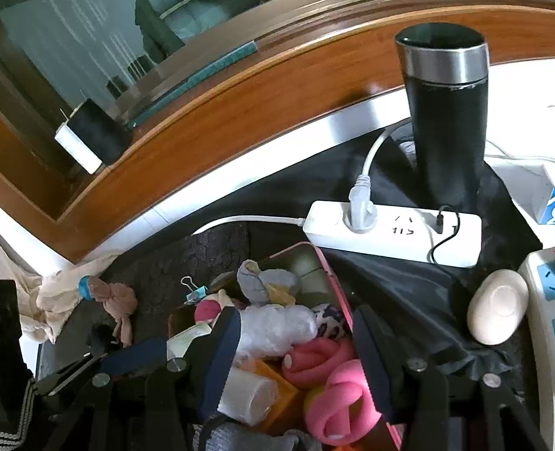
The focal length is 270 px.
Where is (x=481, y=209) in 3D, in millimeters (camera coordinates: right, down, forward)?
(219, -22, 229)

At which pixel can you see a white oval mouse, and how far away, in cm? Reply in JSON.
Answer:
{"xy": [498, 306], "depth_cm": 15.2}

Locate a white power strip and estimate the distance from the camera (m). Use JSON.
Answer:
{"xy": [393, 231], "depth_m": 0.243}

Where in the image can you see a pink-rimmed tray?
[309,280]

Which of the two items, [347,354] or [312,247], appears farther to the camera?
[312,247]

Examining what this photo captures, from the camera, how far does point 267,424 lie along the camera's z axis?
0.518ft

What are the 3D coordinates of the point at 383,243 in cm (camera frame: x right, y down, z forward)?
(10.2, 1.6, 24.5)

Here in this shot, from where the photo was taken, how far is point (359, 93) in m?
0.335

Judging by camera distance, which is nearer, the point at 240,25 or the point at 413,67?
the point at 413,67

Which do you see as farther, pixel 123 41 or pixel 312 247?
pixel 123 41

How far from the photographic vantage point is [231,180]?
16.90 inches

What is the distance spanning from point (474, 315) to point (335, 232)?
0.160 metres

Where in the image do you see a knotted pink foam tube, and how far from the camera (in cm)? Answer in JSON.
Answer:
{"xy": [341, 399], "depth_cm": 13.2}

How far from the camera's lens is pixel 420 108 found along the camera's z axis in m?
0.169

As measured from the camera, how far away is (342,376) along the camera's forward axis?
14.0 cm

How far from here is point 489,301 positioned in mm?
159

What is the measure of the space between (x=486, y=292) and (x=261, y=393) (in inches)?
7.49

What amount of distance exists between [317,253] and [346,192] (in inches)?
5.06

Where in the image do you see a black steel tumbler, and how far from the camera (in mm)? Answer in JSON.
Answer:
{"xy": [445, 119], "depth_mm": 156}

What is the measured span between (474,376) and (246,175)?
15.85 inches

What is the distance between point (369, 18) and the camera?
0.864ft

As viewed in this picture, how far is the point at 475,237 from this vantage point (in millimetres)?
196
